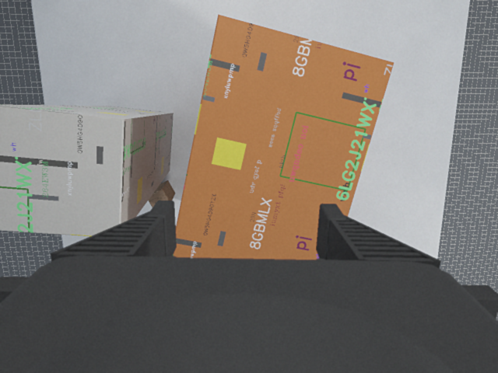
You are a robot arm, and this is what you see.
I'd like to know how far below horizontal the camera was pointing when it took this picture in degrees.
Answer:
76 degrees
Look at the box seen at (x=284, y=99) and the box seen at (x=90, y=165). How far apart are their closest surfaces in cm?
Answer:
3.2 cm
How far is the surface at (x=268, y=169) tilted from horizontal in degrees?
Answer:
0 degrees
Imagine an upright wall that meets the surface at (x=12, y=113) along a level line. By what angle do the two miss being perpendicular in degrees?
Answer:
0 degrees
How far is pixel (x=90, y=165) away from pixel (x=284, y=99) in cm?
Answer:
12.1 cm
